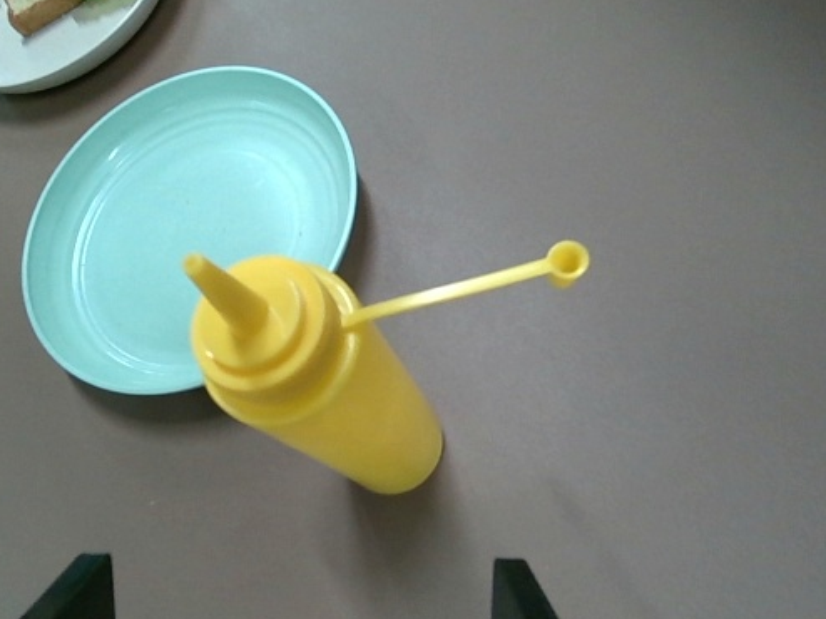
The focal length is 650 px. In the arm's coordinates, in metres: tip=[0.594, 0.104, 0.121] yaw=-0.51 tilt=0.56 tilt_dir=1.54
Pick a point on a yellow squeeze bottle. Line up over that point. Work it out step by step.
Yellow squeeze bottle: pixel (320, 383)
Spot straight below the gripper: (405, 579)
Offset right in the image ≈ 0.009 m, ignoring height (the point only appears left of the landing spot because of the viewpoint)
Offset up in the image ≈ 0.044 m
Image right, in the arm's axes = (cos(yaw), sin(yaw)) = (cos(-0.51), sin(-0.51)) = (0.873, -0.488)
Image up, in the arm's axes = (-sin(yaw), cos(yaw)) = (0.488, 0.873)
Move = offset right × image right + offset up × image up = 0.009 × (0.873, -0.488) + 0.044 × (0.488, 0.873) = (0.029, 0.034) m
Goal = tip + move = (0.594, 0.104) + (0.029, 0.034) = (0.623, 0.138) m
Length of the move = √(0.029² + 0.034²) = 0.045 m
Already lined up (within 0.02 m)? 0.045 ≥ 0.02, so no
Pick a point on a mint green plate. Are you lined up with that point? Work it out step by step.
Mint green plate: pixel (226, 163)
Spot straight below the gripper: (405, 579)
Offset right in the image ≈ -0.095 m
Offset up in the image ≈ 0.230 m
Image right, in the arm's axes = (cos(yaw), sin(yaw)) = (cos(-0.51), sin(-0.51)) = (0.873, -0.488)
Image up, in the arm's axes = (-sin(yaw), cos(yaw)) = (0.488, 0.873)
Move = offset right × image right + offset up × image up = -0.095 × (0.873, -0.488) + 0.230 × (0.488, 0.873) = (0.029, 0.247) m
Goal = tip + move = (0.594, 0.104) + (0.029, 0.247) = (0.623, 0.351) m
Length of the move = √(0.029² + 0.247²) = 0.249 m
Lined up (within 0.02 m)? 0.249 ≥ 0.02, so no
